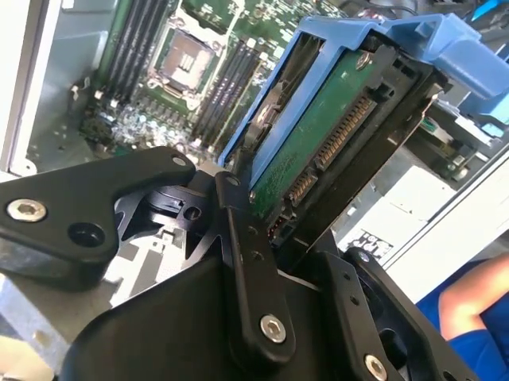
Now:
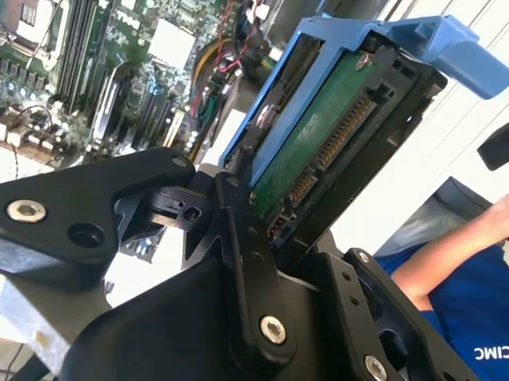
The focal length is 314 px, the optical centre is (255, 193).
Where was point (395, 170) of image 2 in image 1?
[483, 203]
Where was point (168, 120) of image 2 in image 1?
hidden
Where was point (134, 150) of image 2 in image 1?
hidden
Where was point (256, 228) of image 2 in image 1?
on the gripper
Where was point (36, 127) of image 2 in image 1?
hidden
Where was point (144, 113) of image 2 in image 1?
hidden
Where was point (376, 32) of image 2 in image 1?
on the gripper
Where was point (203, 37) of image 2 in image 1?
hidden
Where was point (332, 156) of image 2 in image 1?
moved
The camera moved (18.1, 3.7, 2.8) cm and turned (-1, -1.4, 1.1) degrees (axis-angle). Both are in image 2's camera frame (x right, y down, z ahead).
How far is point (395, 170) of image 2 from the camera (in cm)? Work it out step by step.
Same point in image 1: (483, 203)
Lens distortion: small
Corrected for the turn = (483, 203) rotated by (1, 1.4, -1.1) degrees = (495, 193)
Shift in x = 495 - 395 = 100 px
Pixels from centre = 495 - 255 = 240 px
Depth = (focal length × move right - pixels from centre × move ahead) / shift = (314 × 18.1 - 240 × 2.8) / 100 = (5683.4 - 672) / 100 = 5011.4 / 100 = 50.1 cm
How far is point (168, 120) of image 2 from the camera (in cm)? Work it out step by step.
Same point in image 1: hidden, so can't triangulate
Depth ≈ 41.4 cm
